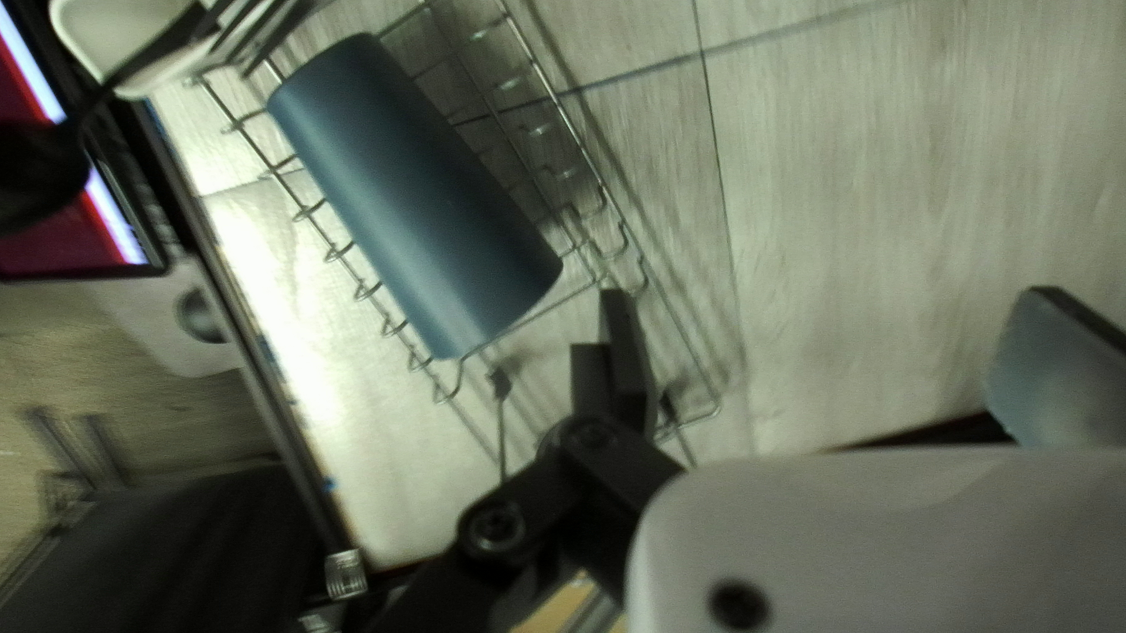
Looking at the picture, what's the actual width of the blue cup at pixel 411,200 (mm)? Around 72 millimetres.
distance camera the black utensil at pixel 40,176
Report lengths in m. Around 0.224 metres.
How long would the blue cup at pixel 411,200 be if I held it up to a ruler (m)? Around 0.150 metres.
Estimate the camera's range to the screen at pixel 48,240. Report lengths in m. Around 0.409 metres.
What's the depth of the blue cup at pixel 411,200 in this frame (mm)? Around 296 millimetres.
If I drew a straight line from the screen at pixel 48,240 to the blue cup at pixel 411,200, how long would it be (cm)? Around 28.3 centimetres.
